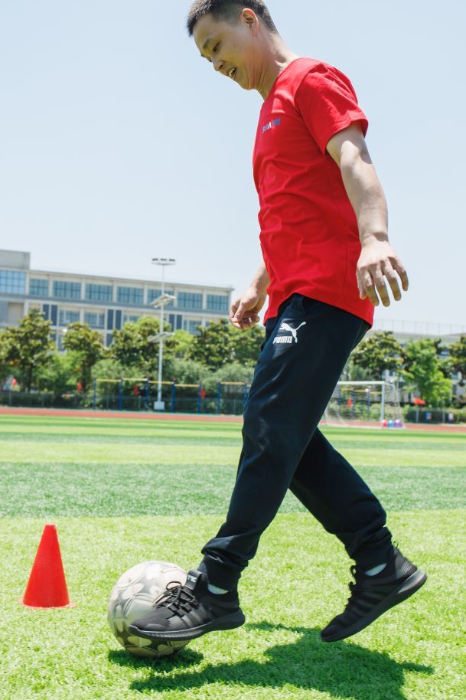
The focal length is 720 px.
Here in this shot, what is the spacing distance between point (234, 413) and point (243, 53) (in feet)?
172

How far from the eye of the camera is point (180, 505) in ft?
20.8

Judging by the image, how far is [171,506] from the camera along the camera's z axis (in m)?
6.26

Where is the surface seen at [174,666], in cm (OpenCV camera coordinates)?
(-19, 105, 238)

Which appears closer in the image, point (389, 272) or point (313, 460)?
point (389, 272)

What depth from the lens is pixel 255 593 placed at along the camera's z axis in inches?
133

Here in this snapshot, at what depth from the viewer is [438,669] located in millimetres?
2367

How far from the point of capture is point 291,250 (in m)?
2.59

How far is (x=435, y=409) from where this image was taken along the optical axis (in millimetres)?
63728

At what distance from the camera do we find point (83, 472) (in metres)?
9.18

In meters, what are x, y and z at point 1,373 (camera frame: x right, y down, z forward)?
(-18.78, 1.91, 58.92)

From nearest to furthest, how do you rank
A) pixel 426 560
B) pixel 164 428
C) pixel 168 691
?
pixel 168 691, pixel 426 560, pixel 164 428

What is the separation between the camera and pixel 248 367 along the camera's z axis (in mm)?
63438

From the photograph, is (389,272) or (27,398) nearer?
(389,272)

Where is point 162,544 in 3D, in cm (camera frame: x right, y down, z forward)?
(-43, 120, 442)

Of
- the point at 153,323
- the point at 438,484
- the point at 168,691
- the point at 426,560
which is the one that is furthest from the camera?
the point at 153,323

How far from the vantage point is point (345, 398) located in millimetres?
42586

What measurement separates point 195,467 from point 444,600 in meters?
7.63

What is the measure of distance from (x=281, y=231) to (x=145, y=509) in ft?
12.8

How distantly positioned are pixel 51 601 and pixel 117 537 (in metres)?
1.66

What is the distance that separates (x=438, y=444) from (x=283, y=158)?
21912 mm

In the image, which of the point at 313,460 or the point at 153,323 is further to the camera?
the point at 153,323

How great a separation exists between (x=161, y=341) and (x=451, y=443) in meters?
32.5
